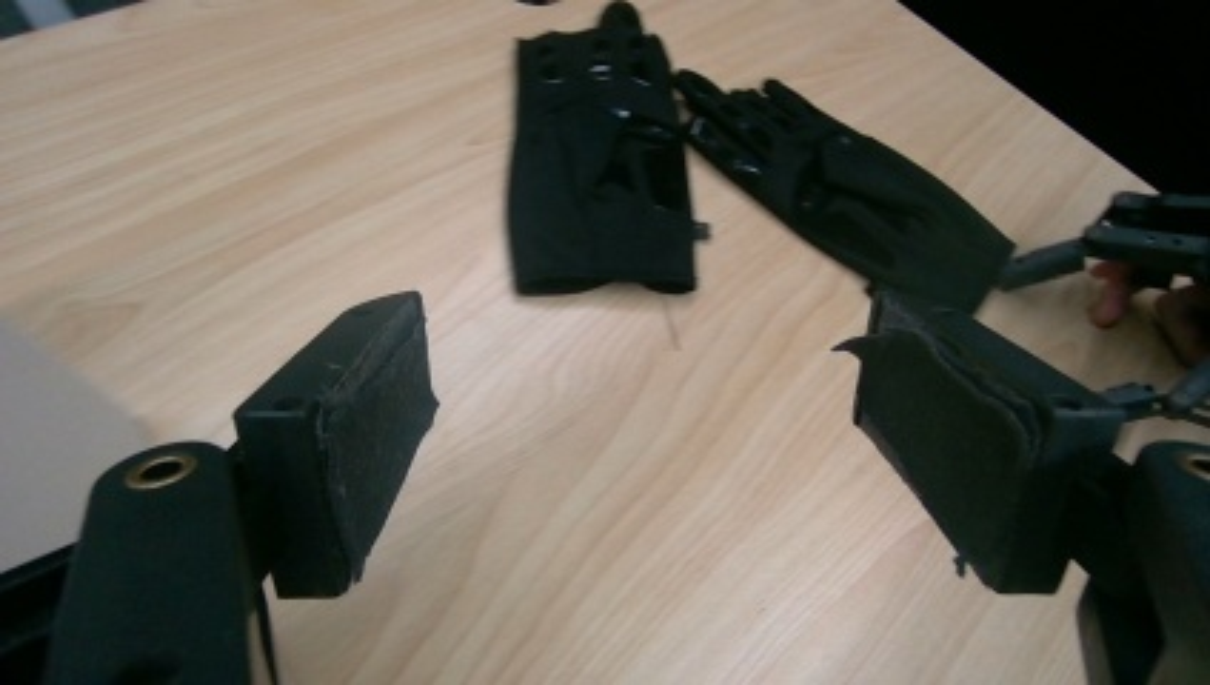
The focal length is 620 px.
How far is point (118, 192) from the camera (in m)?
0.29
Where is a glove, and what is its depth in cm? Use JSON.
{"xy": [846, 192], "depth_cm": 35.6}
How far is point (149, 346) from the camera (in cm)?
25.6
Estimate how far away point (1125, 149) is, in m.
0.47
